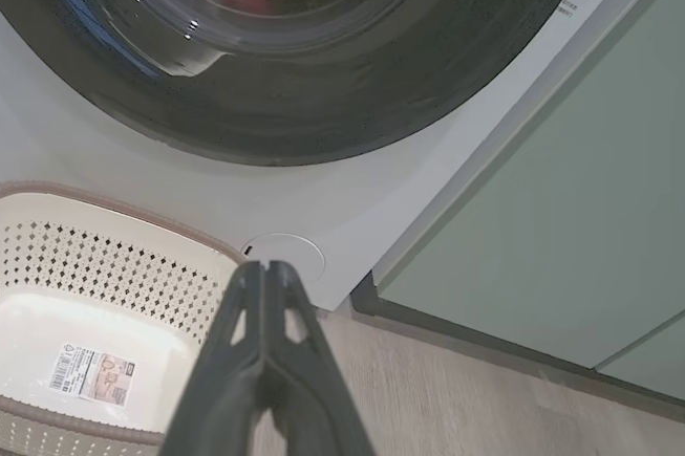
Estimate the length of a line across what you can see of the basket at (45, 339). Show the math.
Physical span ≈ 24.3 cm
Edges: (2, 448), (101, 198)
Apparent span = √((101 - 2)² + (448 - 198)²) = 269 px
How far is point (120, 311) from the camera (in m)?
0.608
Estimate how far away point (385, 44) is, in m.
0.433
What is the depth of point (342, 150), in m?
0.488
